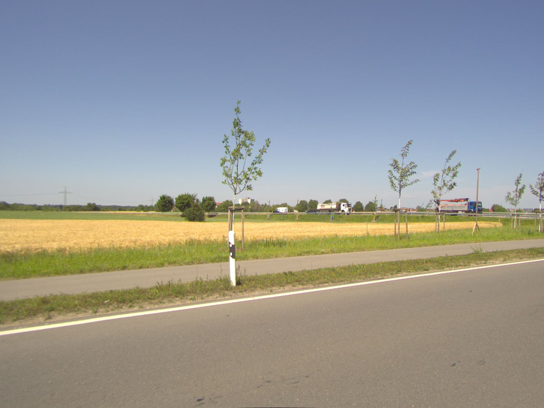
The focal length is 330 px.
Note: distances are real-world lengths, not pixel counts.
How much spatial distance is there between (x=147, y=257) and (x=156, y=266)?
166 cm

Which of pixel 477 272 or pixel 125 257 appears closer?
pixel 477 272

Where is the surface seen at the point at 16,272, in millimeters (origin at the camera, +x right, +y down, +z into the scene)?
(-6714, 1727, 8931)

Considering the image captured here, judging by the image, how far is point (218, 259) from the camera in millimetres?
11202

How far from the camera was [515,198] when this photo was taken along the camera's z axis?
35783 millimetres

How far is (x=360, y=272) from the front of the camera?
7389 millimetres

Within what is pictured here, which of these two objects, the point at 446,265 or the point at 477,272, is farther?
the point at 446,265

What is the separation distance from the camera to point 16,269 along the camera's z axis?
8990 millimetres

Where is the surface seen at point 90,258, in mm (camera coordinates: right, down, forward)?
(-5850, 1678, 10910)

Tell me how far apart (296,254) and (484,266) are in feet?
19.3

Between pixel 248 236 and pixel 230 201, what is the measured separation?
13.0ft

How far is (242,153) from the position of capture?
13.8m

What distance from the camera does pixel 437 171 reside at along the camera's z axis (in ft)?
89.5

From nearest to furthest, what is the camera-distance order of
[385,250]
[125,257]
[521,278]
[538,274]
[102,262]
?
1. [521,278]
2. [538,274]
3. [102,262]
4. [125,257]
5. [385,250]

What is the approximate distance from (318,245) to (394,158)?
7.77m

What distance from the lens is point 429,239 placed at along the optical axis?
1691cm

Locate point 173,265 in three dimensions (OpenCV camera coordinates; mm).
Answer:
(-2921, 1764, 9987)

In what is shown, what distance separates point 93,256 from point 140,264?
214cm

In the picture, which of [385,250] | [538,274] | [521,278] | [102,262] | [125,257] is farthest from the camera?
[385,250]

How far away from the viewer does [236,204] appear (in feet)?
47.2

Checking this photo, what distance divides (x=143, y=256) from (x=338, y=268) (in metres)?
7.06

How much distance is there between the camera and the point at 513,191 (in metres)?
36.5
